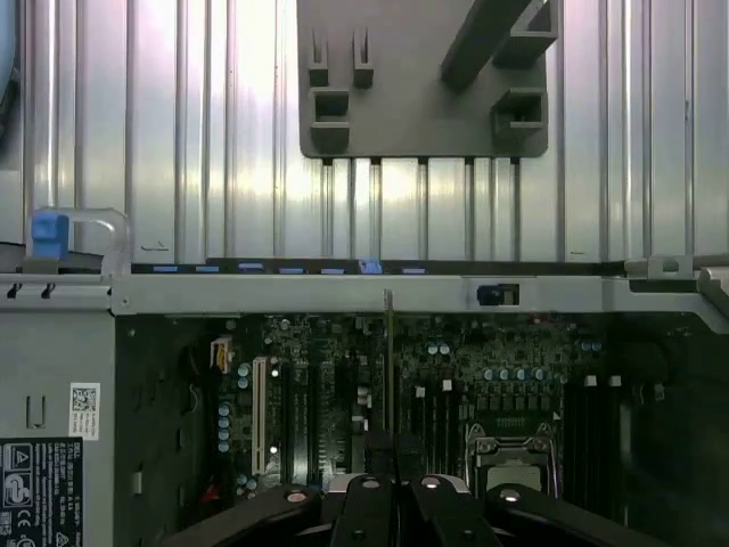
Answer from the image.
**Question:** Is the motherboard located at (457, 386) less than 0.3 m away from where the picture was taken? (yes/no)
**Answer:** No

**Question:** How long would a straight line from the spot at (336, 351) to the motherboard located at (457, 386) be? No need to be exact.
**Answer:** Approximately 0.10 m

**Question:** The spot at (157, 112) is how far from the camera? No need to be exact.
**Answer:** Approximately 0.36 m

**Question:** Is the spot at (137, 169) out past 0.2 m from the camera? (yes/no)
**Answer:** Yes

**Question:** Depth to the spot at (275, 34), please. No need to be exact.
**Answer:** Approximately 0.37 m

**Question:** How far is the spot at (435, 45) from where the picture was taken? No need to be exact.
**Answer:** Approximately 0.37 m

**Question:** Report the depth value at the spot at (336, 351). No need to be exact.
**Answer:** Approximately 0.35 m

